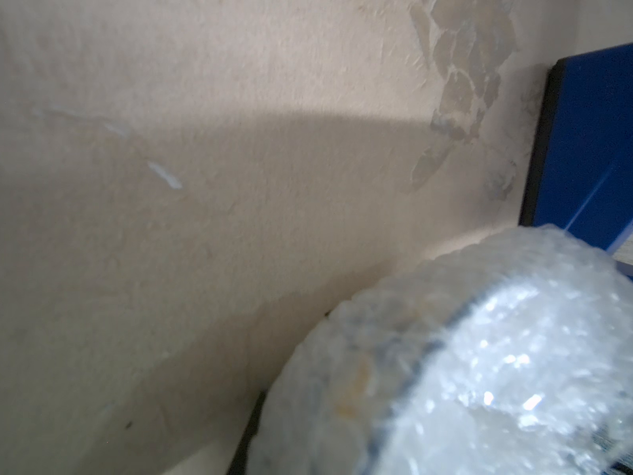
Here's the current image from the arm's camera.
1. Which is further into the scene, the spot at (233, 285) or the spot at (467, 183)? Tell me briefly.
Farther: the spot at (467, 183)
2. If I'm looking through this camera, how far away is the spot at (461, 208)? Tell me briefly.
Maybe 15.6 cm.
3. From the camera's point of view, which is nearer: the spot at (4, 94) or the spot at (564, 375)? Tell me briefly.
The spot at (4, 94), it seems.
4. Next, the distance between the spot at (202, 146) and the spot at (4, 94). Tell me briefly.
roughly 3.6 cm
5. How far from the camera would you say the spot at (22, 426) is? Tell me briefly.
5.8 cm from the camera.
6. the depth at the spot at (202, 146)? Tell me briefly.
I'd say 6.8 cm.
